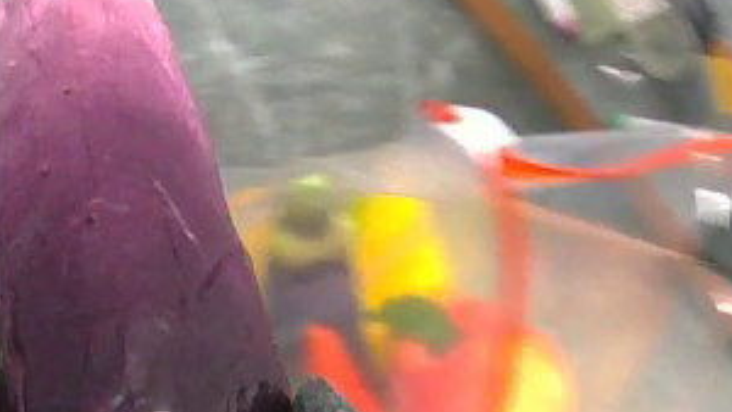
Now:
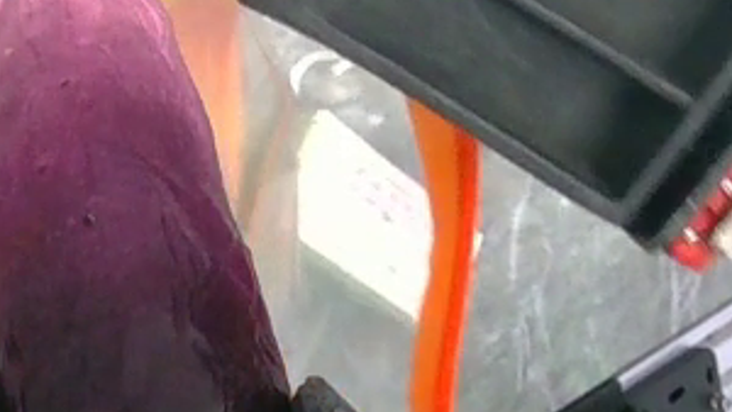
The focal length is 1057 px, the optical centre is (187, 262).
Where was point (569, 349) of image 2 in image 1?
out of view
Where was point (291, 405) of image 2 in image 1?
on the gripper
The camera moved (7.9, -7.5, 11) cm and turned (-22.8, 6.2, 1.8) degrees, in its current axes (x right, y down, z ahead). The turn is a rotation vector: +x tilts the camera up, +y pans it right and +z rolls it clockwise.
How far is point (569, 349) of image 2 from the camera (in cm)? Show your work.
Same point in image 1: out of view, so can't triangulate
Depth by eye ≈ 59.1 cm
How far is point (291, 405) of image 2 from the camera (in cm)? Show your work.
Same point in image 1: it moves with the camera, so can't triangulate
Depth by eye ≈ 13.8 cm
